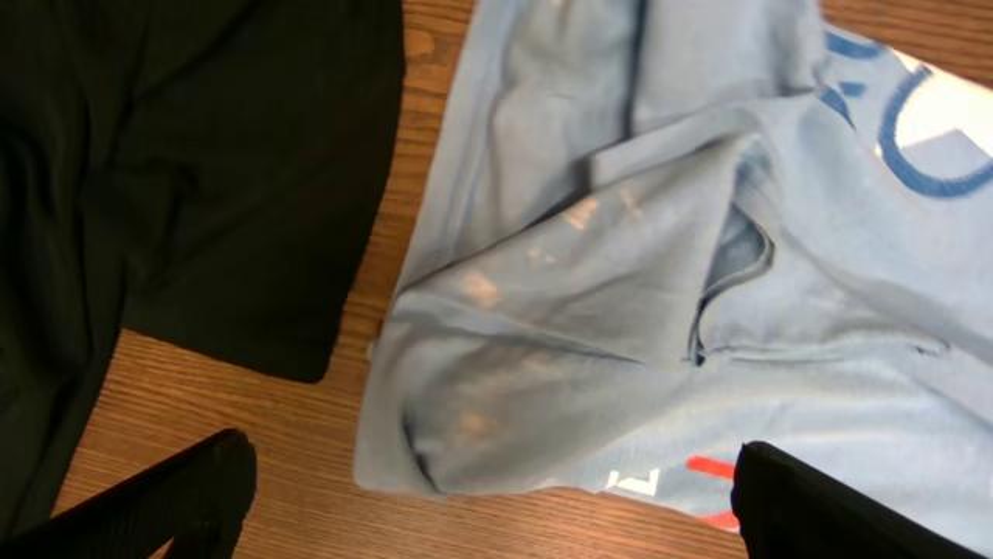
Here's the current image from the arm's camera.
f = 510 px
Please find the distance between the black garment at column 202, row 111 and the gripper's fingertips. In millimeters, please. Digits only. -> 218
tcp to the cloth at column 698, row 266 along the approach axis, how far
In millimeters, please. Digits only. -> 127
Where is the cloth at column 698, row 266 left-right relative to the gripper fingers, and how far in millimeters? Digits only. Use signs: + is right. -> 87
